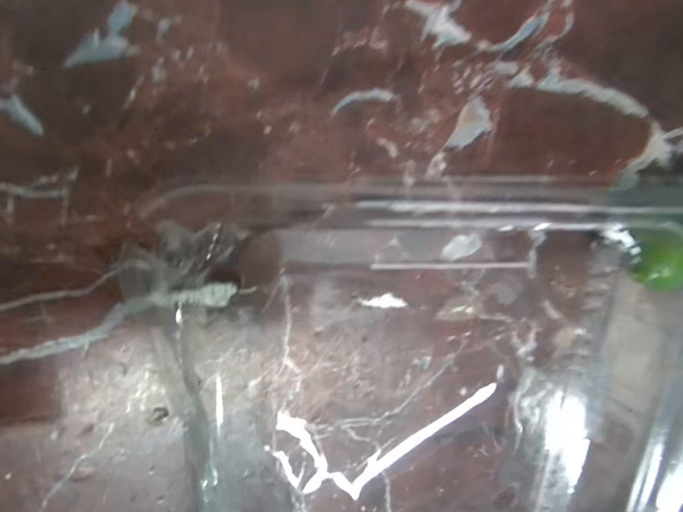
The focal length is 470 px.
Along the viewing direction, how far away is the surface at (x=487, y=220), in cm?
Roughly 14.8 cm.

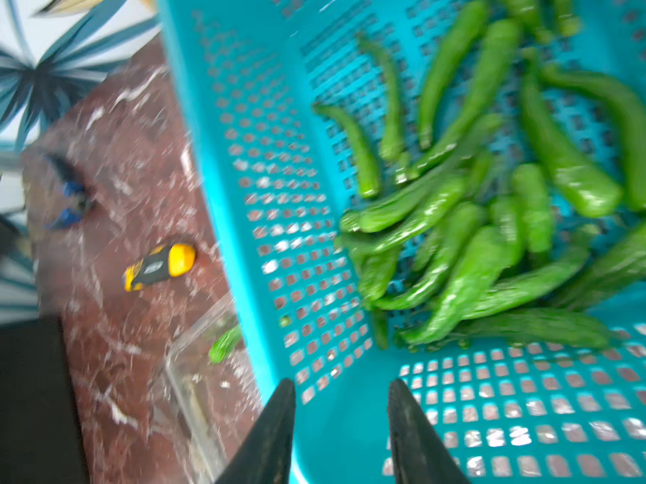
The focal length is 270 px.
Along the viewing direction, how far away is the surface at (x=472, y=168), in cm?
Roughly 16.8 cm.

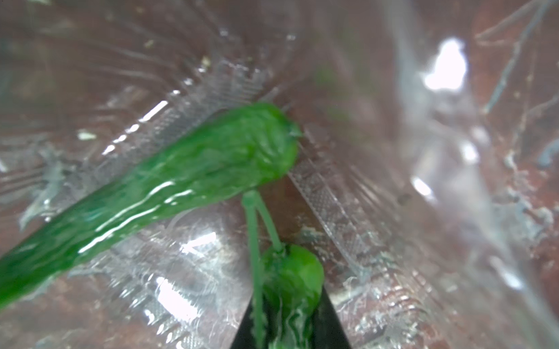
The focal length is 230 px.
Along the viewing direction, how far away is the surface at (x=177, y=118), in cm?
Roughly 7.8 cm.

